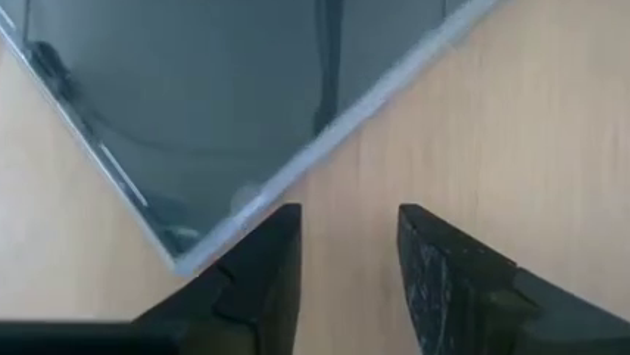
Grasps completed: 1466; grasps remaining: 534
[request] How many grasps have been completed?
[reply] 1466 grasps
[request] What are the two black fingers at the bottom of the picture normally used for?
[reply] They are used to grip and hold things.
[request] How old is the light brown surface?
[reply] Can't tell from the photo.
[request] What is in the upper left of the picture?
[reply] It is a flat, dark, shiny object with a pale grey edge.
[request] Quick one: fingertip distance to the dark case at (180, 255) in inches? No need to be exact. Number only.
[reply] 2
